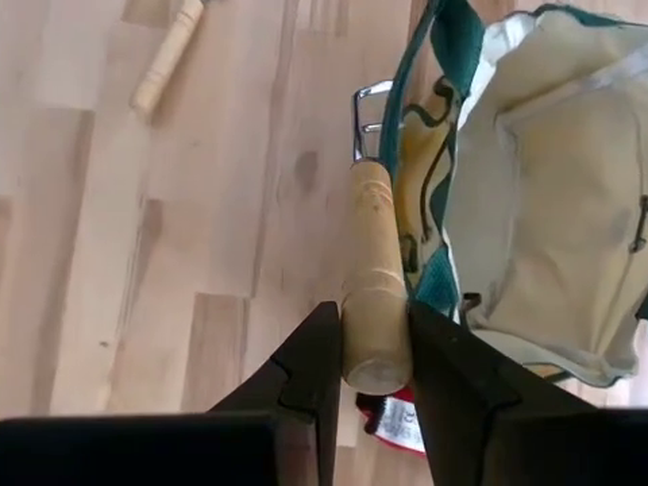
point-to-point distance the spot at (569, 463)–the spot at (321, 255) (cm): 29.3
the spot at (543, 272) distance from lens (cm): 29.8
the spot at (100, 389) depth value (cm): 31.7
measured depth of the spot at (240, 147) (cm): 33.0
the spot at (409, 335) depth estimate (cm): 9.3
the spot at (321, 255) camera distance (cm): 33.4
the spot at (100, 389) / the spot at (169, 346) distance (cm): 5.7
